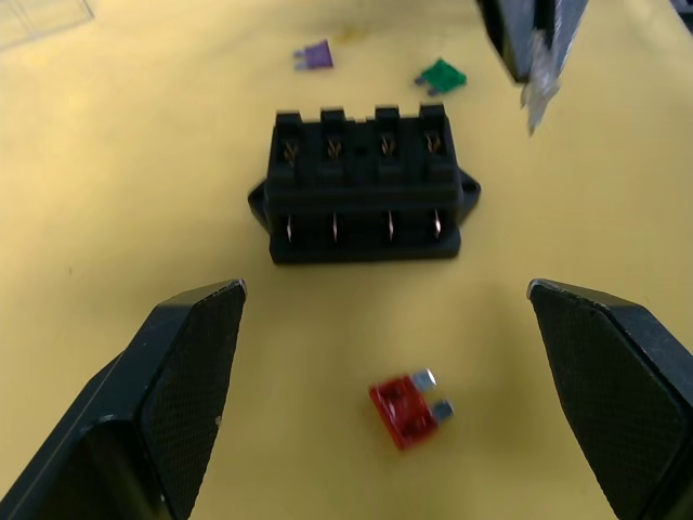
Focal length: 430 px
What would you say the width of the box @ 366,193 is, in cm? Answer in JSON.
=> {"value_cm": 5}
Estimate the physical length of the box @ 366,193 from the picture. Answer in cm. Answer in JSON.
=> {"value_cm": 8}
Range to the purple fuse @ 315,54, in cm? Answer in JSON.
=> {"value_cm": 21}
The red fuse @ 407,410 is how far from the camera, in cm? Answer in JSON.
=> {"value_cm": 11}
